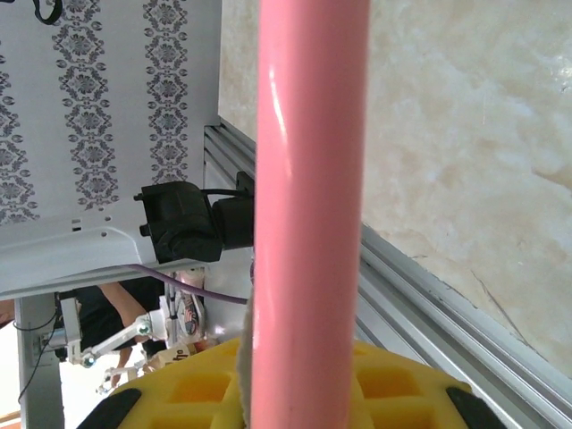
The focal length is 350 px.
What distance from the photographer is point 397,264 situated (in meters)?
0.263

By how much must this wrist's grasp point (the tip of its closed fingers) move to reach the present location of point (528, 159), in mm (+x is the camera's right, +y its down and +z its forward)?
(119, -64, 78)

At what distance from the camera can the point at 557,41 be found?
15.6 centimetres

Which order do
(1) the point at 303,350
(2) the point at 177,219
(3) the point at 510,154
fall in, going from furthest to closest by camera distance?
(2) the point at 177,219 > (3) the point at 510,154 > (1) the point at 303,350

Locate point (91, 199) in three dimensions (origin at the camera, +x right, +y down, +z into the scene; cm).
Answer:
(-36.8, -3.5, 66.1)

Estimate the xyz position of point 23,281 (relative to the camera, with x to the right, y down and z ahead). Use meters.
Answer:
(-0.256, 0.061, 0.338)

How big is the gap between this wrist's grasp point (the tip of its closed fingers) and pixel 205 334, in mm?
789

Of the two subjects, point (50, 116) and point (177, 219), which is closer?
point (177, 219)

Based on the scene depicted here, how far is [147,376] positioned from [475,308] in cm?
19.9

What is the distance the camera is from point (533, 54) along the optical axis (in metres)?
0.165

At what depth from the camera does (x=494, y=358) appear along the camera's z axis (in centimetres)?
20.0

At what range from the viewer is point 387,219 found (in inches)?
10.42

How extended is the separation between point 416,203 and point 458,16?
11.2 cm

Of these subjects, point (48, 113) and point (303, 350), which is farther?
point (48, 113)

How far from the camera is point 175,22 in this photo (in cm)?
59.2

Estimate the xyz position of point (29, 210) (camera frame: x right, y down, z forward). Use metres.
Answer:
(-0.459, -0.014, 0.621)

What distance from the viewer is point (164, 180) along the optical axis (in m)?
0.708

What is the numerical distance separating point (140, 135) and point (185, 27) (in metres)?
0.206

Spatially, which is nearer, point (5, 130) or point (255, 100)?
point (255, 100)

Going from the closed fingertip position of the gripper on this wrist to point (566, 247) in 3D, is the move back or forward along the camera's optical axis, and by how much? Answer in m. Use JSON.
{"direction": "forward", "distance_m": 0.068}

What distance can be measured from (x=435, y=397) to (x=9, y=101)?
694 mm

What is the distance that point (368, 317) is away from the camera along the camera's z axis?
29.7 centimetres

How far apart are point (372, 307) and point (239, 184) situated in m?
0.298

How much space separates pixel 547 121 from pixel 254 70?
36.6cm

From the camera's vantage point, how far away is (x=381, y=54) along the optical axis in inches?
9.94

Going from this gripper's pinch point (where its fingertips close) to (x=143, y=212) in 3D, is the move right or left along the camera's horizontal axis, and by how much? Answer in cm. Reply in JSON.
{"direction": "left", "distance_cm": 15.2}

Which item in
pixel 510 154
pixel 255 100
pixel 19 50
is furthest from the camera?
pixel 19 50
